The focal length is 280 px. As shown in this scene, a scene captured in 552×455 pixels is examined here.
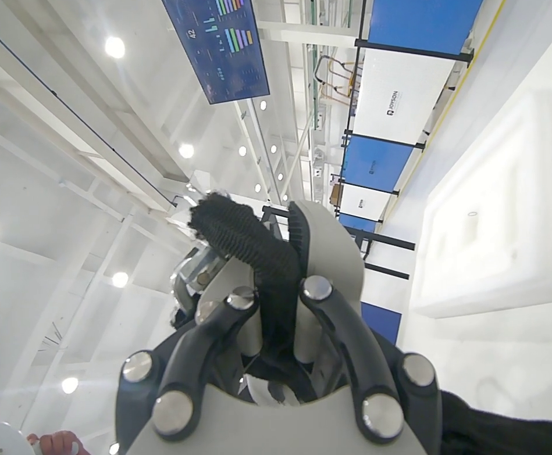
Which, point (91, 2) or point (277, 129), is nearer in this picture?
point (91, 2)

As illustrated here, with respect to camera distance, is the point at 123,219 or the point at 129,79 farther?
the point at 123,219

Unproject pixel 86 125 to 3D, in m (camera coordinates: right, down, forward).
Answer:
(-2.428, -1.304, 3.570)

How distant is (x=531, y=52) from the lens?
4.707 ft

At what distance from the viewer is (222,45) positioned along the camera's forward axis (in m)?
2.684

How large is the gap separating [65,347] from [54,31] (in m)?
4.219

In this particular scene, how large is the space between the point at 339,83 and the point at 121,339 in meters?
5.704

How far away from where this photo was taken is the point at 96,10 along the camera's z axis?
10.320 feet

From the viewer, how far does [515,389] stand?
0.758 feet

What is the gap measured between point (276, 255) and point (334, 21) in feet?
18.544

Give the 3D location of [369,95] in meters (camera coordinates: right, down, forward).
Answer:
(1.109, -1.612, 3.253)

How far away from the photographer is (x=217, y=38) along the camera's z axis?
262.7 centimetres

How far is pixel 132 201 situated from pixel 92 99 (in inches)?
63.56

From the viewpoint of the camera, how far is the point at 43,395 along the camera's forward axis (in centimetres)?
397.7

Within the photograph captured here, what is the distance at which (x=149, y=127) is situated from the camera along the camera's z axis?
4.012 m

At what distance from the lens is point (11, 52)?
2.748 m

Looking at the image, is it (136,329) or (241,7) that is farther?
(136,329)
